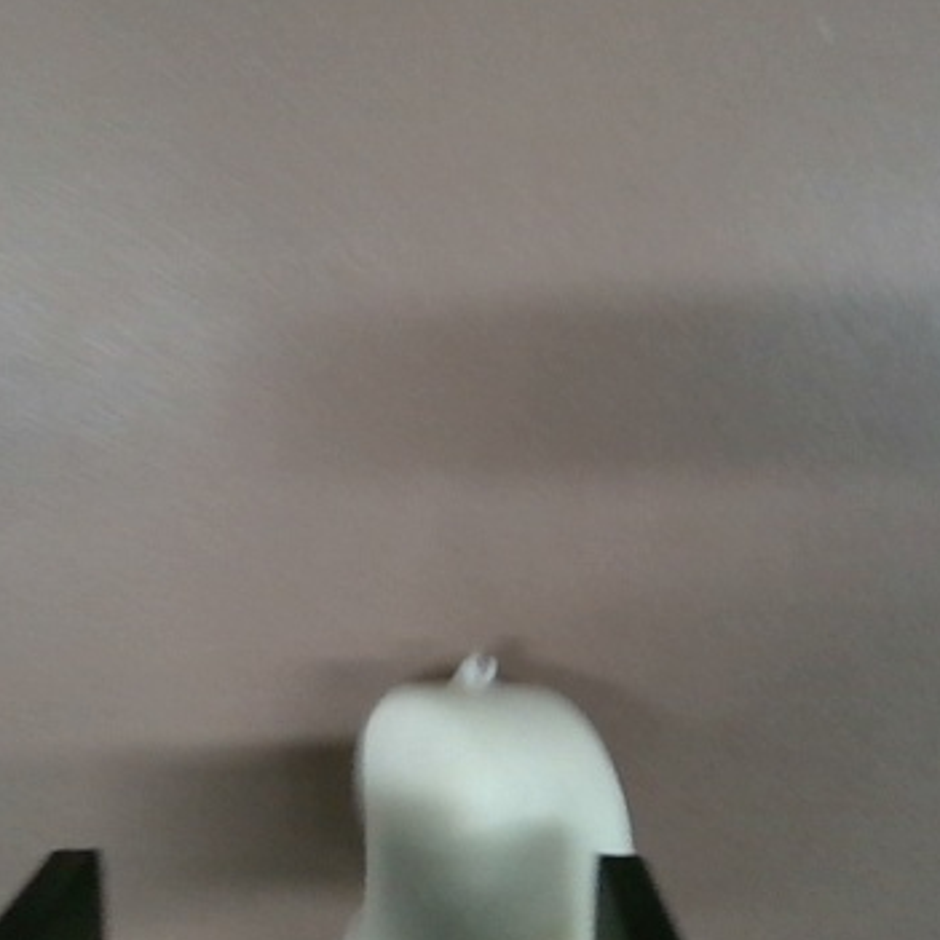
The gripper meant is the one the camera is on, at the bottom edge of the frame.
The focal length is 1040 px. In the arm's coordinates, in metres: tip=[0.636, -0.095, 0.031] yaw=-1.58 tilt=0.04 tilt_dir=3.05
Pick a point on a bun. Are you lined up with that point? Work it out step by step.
Bun: at (483, 887)
Going straight down, the gripper lands at: (351, 884)
Gap right in the picture ≈ 0.022 m
Gap up in the picture ≈ 0.006 m
Picture right, in the arm's axes = (cos(yaw), sin(yaw)) = (cos(-1.58), sin(-1.58)) = (-0.009, -1.000)
Picture up, in the arm's axes = (-sin(yaw), cos(yaw)) = (1.000, -0.009)
Move = gap right × picture right + gap up × picture up = 0.022 × (-0.009, -1.000) + 0.006 × (1.000, -0.009) = (0.006, -0.022) m
New position = tip + move = (0.636, -0.095) + (0.006, -0.022) = (0.642, -0.117) m
Length of the move = √(0.006² + (-0.022)²) = 0.023 m
Lined up (within 0.02 m)? 0.023 ≥ 0.02, so no
